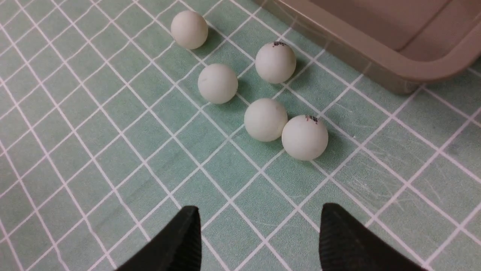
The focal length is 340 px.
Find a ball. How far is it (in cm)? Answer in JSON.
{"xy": [266, 114], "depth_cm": 29.9}
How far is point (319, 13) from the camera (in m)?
0.258
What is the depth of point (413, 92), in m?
0.315
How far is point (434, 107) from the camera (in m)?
0.306
